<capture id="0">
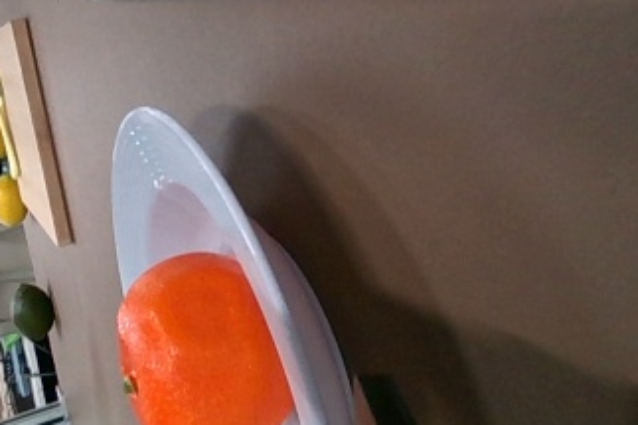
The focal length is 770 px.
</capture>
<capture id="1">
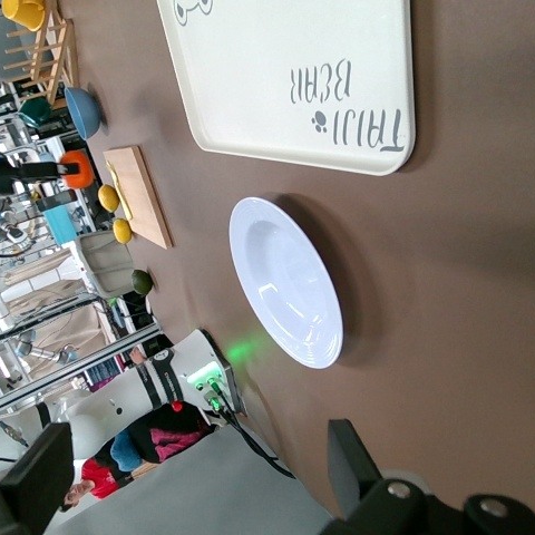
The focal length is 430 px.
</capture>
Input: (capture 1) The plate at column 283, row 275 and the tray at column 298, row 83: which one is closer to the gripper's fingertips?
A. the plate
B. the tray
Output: B.
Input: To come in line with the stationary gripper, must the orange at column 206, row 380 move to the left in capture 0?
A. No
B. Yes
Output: B.
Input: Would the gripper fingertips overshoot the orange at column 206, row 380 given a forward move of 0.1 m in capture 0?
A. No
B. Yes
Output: B.
